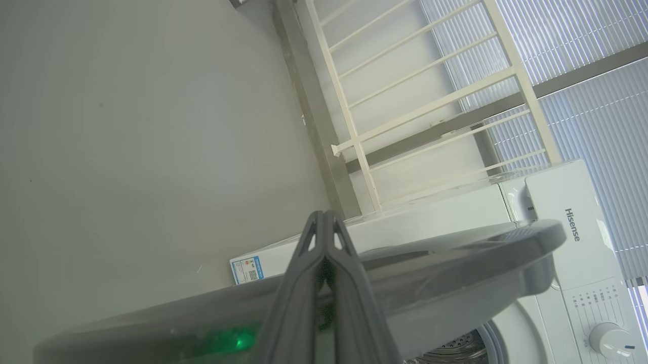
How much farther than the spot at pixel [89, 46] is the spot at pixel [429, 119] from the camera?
~671 millimeters.
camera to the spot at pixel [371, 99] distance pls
~1365 millimeters.
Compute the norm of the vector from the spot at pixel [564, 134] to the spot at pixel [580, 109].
~125 millimeters.
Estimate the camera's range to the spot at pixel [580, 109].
~1051 millimeters.
